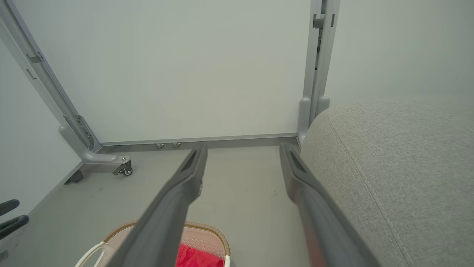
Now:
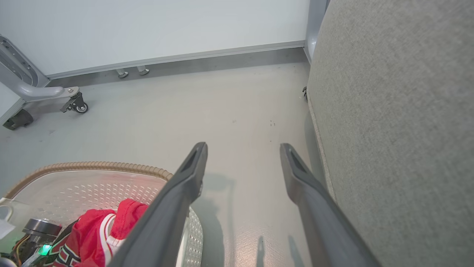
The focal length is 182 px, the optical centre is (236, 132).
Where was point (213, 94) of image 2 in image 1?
[231, 167]
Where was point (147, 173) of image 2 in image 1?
[201, 229]
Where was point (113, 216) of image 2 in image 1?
hidden
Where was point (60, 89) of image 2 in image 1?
[115, 157]
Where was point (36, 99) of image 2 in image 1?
[94, 162]
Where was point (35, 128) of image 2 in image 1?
[85, 184]
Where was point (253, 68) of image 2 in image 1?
[259, 148]
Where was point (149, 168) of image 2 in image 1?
[202, 226]
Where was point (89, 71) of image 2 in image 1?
[136, 142]
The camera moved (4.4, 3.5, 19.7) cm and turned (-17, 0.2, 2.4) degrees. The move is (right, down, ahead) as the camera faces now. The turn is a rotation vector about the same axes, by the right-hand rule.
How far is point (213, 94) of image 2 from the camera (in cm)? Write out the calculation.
Same point in image 1: (231, 167)
Lens distortion: small
With the camera's turn undone = (231, 167) rotated by (17, -0.2, -2.4) degrees = (231, 113)
Parallax in y = 113 - 94 = 19 px
Pixels from centre = 113 - 132 = -19 px
Depth = (focal length * move down - pixels from centre * move ahead) / parallax = (182 * 3.5 - (-19) * 19.7) / 19 = (637 - (-374.3)) / 19 = 1011.3 / 19 = 53.2 cm
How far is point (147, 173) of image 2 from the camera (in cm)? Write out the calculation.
Same point in image 1: (201, 229)
Lens distortion: small
With the camera's turn undone = (201, 229) rotated by (17, -0.2, -2.4) degrees = (207, 169)
Parallax in x = 207 - 147 = 60 px
Pixels from centre = 207 - 236 = -29 px
Depth = (focal length * move right - pixels from centre * move ahead) / parallax = (182 * 4.4 - (-29) * 19.7) / 60 = (800.8 - (-571.3)) / 60 = 1372.1 / 60 = 22.9 cm
